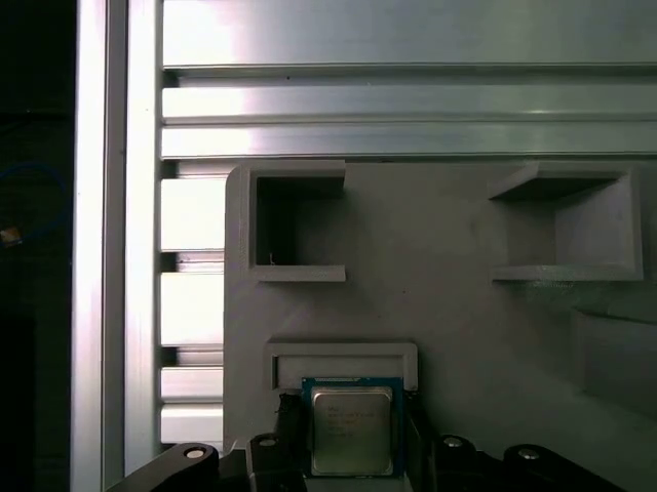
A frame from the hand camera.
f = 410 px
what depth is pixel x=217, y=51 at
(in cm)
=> roughly 17.6 centimeters
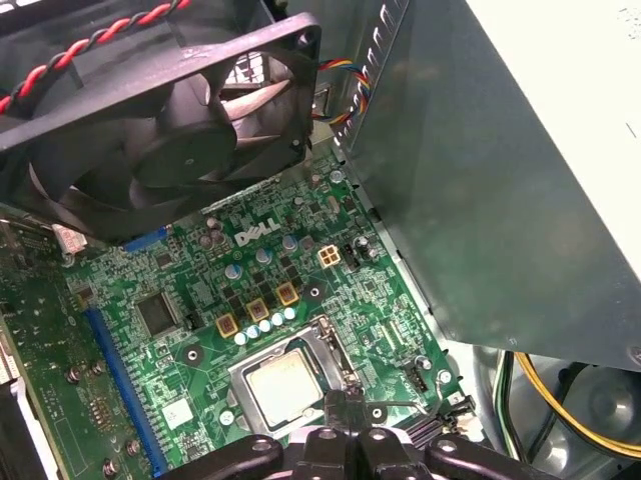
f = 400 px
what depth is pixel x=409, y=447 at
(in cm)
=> roughly 11.1 centimeters
